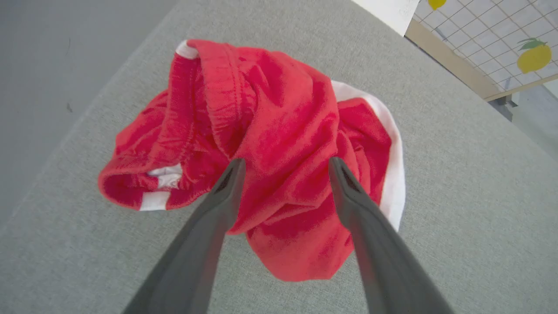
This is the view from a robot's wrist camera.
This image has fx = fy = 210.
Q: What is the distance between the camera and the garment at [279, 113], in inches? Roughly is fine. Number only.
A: 5
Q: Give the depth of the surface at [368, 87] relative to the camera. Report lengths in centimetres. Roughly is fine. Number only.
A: 23
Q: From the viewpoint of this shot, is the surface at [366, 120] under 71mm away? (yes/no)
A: no
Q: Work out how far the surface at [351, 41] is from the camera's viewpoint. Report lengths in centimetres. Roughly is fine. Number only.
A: 24
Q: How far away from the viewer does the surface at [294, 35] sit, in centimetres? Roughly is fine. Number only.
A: 23
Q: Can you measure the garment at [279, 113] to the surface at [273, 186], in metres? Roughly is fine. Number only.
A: 0.04
